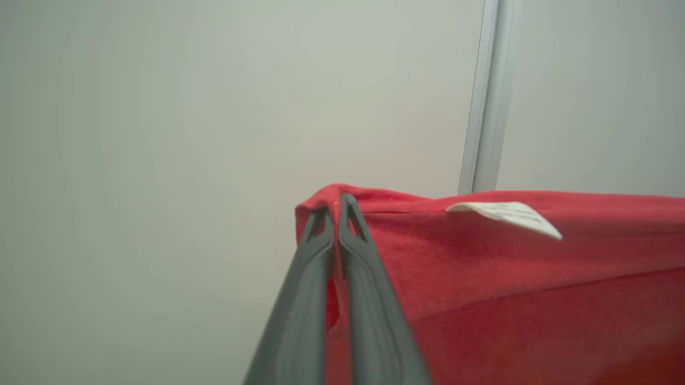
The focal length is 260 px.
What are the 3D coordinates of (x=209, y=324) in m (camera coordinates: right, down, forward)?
(-0.199, 0.212, 0.389)

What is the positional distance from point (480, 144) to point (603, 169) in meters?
0.285

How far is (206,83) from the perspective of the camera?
0.372 meters

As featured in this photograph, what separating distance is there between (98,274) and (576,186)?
823 mm

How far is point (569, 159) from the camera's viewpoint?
48.4 cm

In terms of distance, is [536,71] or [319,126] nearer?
[319,126]

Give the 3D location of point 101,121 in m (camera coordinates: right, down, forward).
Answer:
(-0.333, -0.088, 0.352)

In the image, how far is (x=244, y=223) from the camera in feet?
1.284

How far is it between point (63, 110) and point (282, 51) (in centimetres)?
31.4

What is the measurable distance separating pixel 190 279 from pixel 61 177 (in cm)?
22.9

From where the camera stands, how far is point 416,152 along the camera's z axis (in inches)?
16.96

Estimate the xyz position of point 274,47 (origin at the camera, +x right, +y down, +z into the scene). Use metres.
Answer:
(-0.100, -0.203, 0.385)

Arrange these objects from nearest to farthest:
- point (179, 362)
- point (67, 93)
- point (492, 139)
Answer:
point (67, 93) → point (179, 362) → point (492, 139)

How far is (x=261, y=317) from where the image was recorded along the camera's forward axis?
401 mm

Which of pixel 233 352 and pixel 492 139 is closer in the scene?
pixel 233 352

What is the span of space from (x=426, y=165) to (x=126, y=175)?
0.451m

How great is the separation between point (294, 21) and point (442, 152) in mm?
309

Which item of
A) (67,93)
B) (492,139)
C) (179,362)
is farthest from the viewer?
(492,139)

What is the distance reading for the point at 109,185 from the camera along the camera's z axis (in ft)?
1.175

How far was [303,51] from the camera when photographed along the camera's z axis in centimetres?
39.2

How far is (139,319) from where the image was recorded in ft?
1.225

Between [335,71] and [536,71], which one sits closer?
[335,71]

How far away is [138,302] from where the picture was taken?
37.2cm
